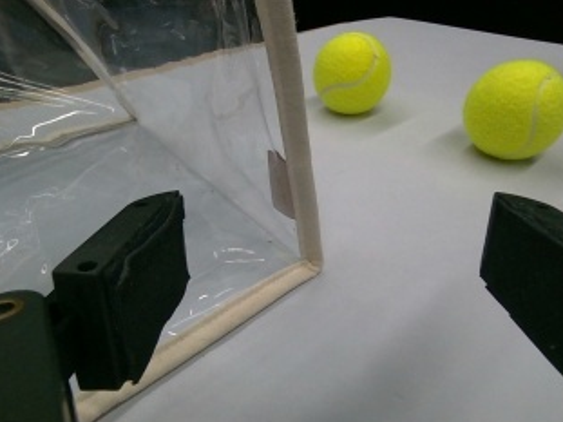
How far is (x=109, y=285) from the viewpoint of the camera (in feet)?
0.231

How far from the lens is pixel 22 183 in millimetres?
278

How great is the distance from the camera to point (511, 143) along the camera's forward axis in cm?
24.9

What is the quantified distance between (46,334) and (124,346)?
1.5 cm

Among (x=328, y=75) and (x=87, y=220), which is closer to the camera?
(x=87, y=220)

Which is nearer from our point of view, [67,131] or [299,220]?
[299,220]

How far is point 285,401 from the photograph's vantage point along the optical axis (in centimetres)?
14.4

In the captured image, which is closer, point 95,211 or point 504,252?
point 504,252

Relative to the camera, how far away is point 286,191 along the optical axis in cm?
18.0

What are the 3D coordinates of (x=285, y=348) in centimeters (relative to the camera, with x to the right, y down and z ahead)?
(0.2, 5.7, 16.2)

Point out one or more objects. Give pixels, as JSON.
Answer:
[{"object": "clear plastic bag", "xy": [105, 140]}]

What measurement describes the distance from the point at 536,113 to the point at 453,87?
6.90 inches

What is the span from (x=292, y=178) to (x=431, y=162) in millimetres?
150

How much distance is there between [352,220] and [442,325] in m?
0.081

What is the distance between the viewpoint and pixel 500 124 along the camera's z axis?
0.246 metres

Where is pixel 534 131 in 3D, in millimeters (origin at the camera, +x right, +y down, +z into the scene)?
(162, -51, 239)

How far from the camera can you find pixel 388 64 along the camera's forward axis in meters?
0.319

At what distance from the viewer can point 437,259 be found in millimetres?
198
